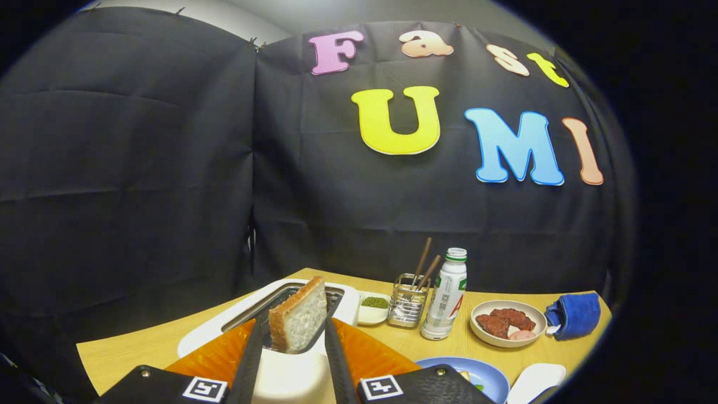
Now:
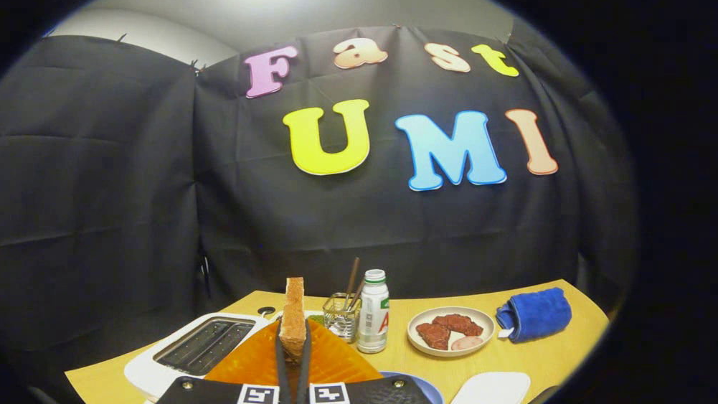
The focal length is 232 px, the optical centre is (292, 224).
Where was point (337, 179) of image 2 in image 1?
[405, 160]
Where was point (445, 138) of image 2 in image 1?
[512, 134]
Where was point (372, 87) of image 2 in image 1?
[441, 77]
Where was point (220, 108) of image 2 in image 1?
[283, 82]
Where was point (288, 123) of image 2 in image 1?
[357, 101]
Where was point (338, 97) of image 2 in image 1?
[408, 83]
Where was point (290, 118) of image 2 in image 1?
[359, 96]
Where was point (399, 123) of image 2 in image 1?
[468, 113]
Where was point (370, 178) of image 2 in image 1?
[437, 164]
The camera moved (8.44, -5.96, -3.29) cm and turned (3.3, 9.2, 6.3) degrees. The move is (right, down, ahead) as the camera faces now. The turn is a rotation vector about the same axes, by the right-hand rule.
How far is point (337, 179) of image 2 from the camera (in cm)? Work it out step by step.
Match in image 1: (405, 160)
Lens distortion: too large to triangulate
Depth by eye ≈ 75.0 cm
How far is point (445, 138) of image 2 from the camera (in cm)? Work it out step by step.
Match in image 1: (512, 134)
Lens distortion: too large to triangulate
Depth by eye ≈ 57.9 cm
